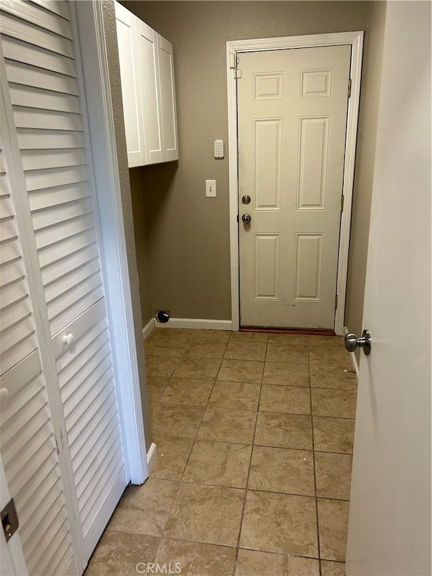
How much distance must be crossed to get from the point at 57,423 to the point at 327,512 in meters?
1.18

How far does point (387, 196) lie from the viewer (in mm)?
976

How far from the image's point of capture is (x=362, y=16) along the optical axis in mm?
2664

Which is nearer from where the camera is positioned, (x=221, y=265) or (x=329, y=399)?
(x=329, y=399)

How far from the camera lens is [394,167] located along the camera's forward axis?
36.4 inches

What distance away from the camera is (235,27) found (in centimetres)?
280

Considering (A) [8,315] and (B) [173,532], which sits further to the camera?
(B) [173,532]

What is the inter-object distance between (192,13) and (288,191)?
1.38 m

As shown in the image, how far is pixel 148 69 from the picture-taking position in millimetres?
2430

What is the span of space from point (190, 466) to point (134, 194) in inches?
78.3

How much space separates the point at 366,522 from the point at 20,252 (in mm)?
1200

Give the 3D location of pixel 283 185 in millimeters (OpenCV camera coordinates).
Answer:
(503, -768, 3062)

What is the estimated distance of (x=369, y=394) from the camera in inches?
45.2

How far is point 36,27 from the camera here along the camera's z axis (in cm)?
112

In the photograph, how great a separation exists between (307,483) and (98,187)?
1.56 m

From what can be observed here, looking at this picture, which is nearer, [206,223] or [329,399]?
[329,399]

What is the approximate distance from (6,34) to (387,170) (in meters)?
0.98

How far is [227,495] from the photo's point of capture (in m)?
1.82

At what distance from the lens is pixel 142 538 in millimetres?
1621

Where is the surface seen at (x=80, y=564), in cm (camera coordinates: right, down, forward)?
(-47, 97, 143)

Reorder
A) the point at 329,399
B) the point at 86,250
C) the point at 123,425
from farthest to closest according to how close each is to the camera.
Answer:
the point at 329,399 → the point at 123,425 → the point at 86,250

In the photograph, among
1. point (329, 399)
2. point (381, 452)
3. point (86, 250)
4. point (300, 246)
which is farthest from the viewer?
point (300, 246)

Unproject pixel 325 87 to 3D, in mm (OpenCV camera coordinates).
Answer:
(755, -1380, 2816)
